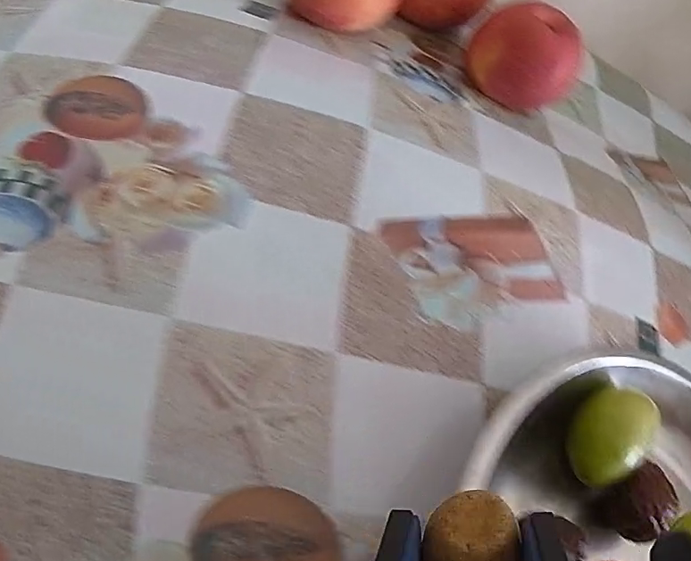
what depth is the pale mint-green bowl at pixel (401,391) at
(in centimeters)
The camera can't see the pale mint-green bowl from here.
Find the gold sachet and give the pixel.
I can't tell, because I don't see any gold sachet.
Estimate the camera's range to the point at (357,106). (in centimeters)
The point at (357,106) sits 27.7 cm from the camera.
Compute the norm of the vector from the point at (82,361) to the metal bowl at pixel (483,468). (in centimeters)
Taking depth into account, the point at (82,361) and the metal bowl at pixel (483,468) are 14.1 cm apart.
